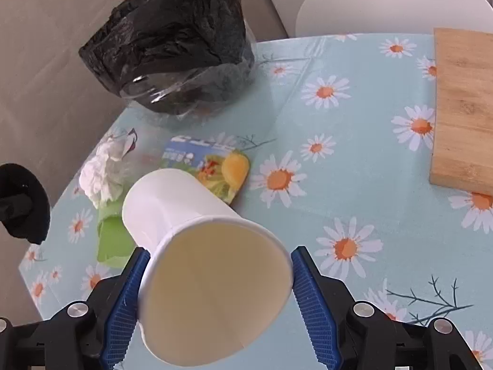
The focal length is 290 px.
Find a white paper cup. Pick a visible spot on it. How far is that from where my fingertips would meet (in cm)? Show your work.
Where the fingertips would meet: at (218, 260), depth ≈ 12.9 cm
White paper cup: at (216, 283), depth ≈ 11.0 cm
Forward = object depth − fingertip depth = 11.0 − 12.9 = -1.9 cm
Right of the fingertips ≈ -0.1 cm
Down from the fingertips ≈ 0.4 cm
Distance = √(forward² + right² + down²) = √((-1.9)² + (-0.1)² + 0.4²) = 1.9 cm
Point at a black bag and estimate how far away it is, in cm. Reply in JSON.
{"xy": [174, 50], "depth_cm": 30.1}
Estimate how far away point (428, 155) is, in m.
0.217
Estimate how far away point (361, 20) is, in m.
0.405
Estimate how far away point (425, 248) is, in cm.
17.9
